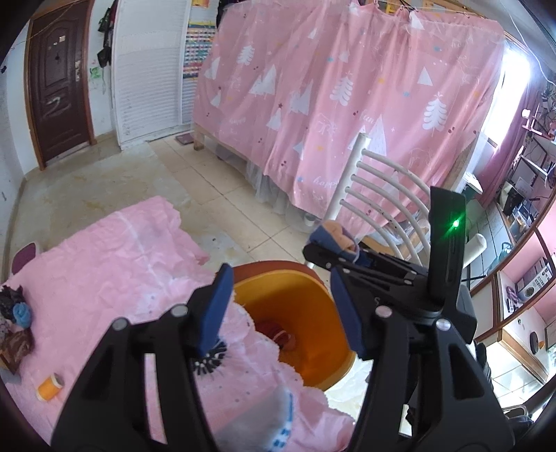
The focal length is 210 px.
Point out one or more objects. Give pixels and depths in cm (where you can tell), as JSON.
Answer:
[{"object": "small orange spool", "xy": [48, 384]}, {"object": "bench", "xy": [104, 264], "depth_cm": 19.0}, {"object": "orange bin", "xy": [312, 298], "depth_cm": 38.7}, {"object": "pink curtain", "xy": [347, 87], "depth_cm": 92.5}]

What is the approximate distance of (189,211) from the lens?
1.327m

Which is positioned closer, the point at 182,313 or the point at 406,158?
the point at 182,313

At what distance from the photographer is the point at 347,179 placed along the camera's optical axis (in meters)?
0.495

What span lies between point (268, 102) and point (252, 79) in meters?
0.247

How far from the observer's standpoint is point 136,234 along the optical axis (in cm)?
23.5

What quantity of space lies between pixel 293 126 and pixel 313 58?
430 millimetres

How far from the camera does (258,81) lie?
119.0 cm

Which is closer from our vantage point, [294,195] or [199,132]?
[294,195]

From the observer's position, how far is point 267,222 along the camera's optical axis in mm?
1388

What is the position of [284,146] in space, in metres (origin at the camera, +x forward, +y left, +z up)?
(1.220, -0.019, 0.431)

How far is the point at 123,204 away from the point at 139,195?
0.480ft

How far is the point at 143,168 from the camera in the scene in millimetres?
1570

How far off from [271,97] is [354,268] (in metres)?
1.295

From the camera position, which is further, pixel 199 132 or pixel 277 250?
pixel 199 132

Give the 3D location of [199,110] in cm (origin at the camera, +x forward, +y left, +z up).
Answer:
(158.2, 70.4, 94.3)

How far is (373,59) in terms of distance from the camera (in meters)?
0.774

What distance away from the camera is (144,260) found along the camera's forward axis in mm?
213
